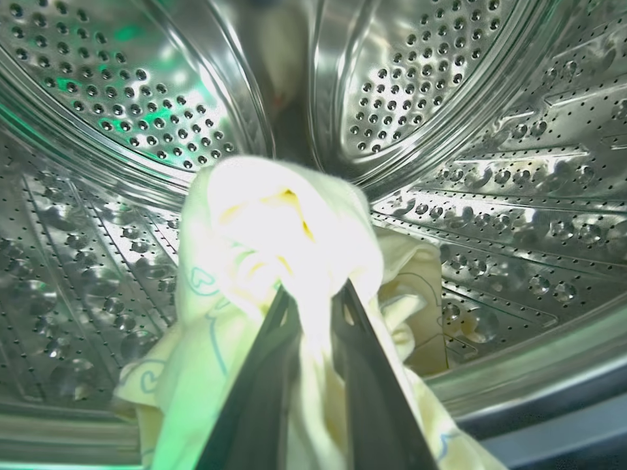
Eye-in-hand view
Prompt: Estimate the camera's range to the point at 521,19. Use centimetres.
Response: 24.7 centimetres.

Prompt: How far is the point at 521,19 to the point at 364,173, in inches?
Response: 7.3 inches.

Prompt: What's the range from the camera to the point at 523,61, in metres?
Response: 0.262 metres.

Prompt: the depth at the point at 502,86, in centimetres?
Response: 27.5 centimetres.

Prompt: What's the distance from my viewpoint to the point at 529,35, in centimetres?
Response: 25.0 centimetres.

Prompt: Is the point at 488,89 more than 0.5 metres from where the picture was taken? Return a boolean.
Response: False

